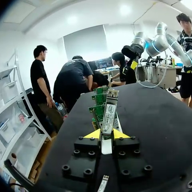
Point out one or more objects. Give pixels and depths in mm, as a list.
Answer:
- green network cards [99, 100]: 273 mm
- module [109, 114]: 111 mm

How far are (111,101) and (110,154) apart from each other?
0.20m

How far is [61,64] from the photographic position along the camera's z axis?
3.08 meters

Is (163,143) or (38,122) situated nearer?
(163,143)

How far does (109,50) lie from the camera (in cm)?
268.4

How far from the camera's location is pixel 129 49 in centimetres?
38.9

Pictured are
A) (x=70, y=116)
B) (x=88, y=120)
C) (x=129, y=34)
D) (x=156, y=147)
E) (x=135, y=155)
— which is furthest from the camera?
(x=129, y=34)

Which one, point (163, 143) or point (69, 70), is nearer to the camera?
point (163, 143)

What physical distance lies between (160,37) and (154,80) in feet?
6.91

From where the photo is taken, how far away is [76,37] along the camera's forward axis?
2603 millimetres

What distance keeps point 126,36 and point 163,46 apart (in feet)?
9.36

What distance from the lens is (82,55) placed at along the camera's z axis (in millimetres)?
2875

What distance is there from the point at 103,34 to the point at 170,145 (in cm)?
332.5

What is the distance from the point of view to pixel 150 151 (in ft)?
0.54

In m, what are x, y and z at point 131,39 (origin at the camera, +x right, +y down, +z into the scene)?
(1.218, -2.086, 2.381)

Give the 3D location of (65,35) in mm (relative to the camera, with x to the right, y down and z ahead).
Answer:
(-1303, -2405, 2604)

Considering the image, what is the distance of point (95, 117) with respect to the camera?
20.3 centimetres

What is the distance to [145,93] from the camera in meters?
0.51
